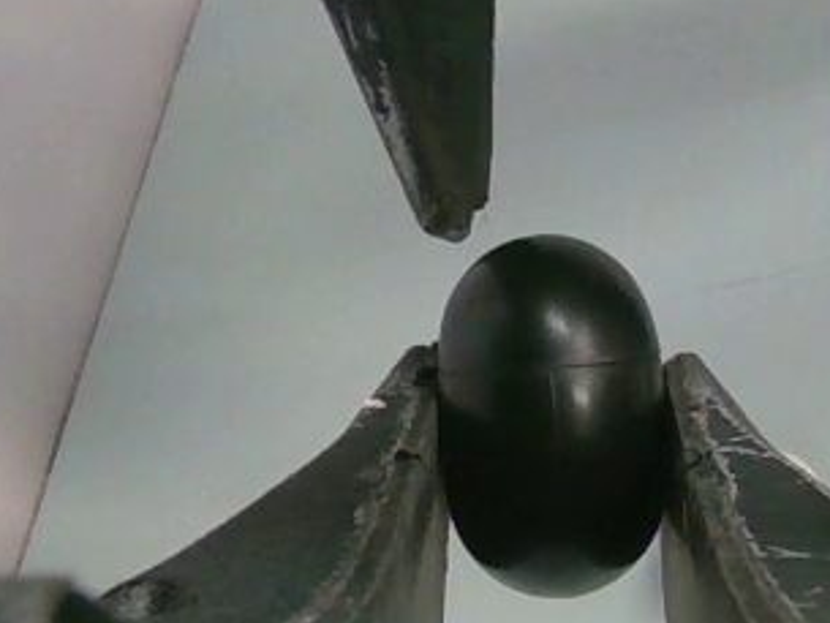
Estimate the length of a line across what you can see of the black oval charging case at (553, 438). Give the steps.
True size ≈ 3.9 cm
Edges: (530, 238), (572, 595)
Size in pixels = √((572 - 530)² + (595 - 238)²) = 359 px
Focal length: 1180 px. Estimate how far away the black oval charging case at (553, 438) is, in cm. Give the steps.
Distance = focal length · true size / size in pixels = 1180 · 3.9 / 359 = 12.8 cm
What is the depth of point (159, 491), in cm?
59.7
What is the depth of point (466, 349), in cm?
12.4
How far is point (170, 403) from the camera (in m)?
0.621
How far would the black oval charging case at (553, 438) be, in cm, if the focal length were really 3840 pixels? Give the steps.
Distance = focal length · true size / size in pixels = 3840 · 3.9 / 359 = 41.7 cm
